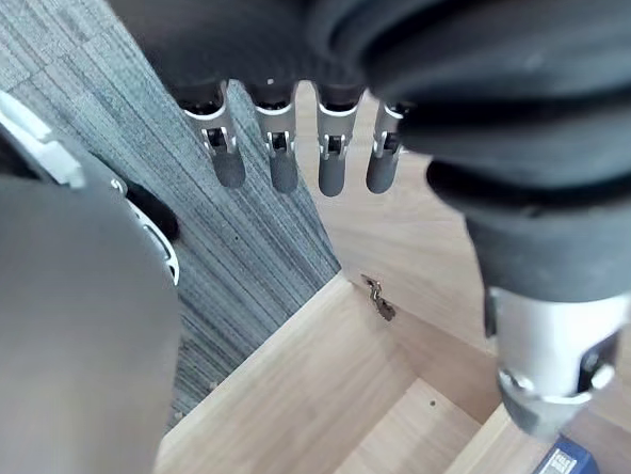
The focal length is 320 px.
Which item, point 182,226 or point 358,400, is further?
point 358,400

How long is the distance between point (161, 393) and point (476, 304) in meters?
0.346

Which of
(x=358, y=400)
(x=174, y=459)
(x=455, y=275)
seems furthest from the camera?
(x=358, y=400)

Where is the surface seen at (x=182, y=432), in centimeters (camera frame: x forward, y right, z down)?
(62.6, -25.6, 37.9)

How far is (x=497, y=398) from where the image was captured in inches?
19.14

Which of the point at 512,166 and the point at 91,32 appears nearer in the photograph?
the point at 512,166

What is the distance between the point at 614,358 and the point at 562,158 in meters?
0.037

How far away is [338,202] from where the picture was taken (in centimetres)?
55.3

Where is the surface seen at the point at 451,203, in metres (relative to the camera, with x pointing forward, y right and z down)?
(0.053, 0.023, -0.006)

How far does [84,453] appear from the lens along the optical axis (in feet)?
0.297

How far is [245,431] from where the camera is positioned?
25.53 inches

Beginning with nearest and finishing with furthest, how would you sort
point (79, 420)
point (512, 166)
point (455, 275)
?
point (512, 166), point (79, 420), point (455, 275)

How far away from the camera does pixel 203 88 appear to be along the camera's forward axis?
9.2cm

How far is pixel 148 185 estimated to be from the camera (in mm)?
571

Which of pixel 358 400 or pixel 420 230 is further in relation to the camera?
pixel 358 400

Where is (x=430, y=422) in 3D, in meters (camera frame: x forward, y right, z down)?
(0.722, 0.263, 0.422)

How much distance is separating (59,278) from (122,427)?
50 mm

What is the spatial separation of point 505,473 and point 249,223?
0.544 meters

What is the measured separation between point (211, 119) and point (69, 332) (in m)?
0.079

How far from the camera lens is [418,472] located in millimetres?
656

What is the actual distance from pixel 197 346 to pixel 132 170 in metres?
0.350

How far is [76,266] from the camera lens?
10.3 cm

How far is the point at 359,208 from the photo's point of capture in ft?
1.628
